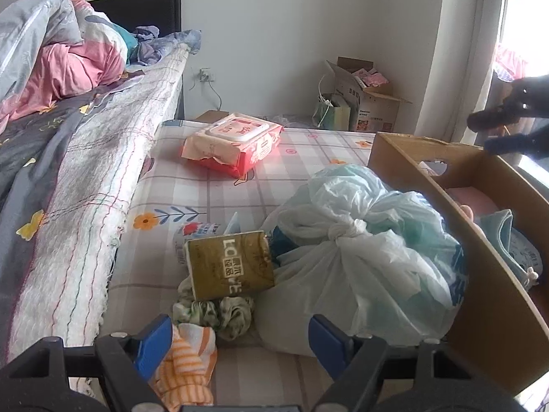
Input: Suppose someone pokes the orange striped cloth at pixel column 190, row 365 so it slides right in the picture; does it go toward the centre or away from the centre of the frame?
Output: toward the centre
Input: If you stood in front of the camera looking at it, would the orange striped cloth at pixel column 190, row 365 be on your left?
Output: no
